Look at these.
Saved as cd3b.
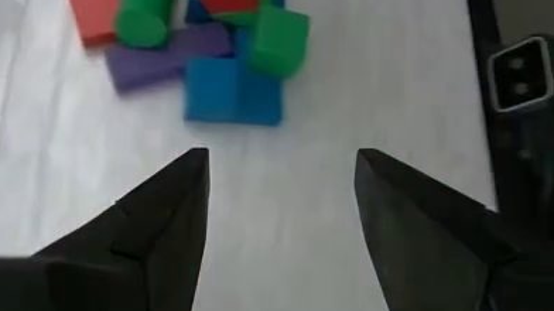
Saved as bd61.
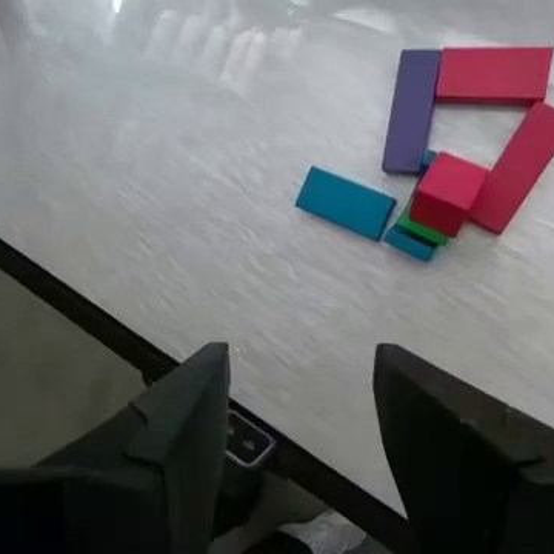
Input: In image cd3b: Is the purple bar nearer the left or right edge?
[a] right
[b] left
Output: [b]
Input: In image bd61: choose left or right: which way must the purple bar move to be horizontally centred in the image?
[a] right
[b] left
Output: [b]
